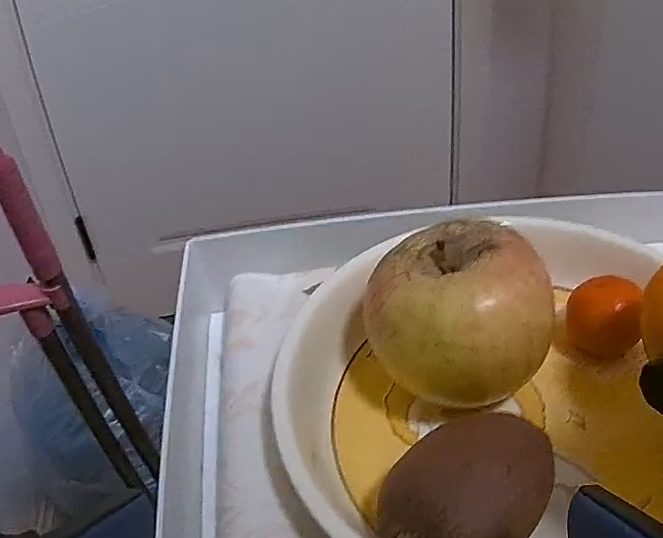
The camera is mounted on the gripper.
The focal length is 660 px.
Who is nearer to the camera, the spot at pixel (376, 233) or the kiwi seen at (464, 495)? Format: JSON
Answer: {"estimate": "kiwi seen at (464, 495)"}
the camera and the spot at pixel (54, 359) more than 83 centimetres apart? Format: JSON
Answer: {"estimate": false}
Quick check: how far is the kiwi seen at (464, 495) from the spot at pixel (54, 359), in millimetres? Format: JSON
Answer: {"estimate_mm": 378}
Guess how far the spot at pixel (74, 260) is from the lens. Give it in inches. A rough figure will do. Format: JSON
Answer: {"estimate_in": 52}
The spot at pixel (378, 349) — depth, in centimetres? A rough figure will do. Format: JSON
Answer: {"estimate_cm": 23}
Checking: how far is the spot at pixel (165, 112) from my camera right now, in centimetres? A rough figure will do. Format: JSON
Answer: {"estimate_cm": 115}
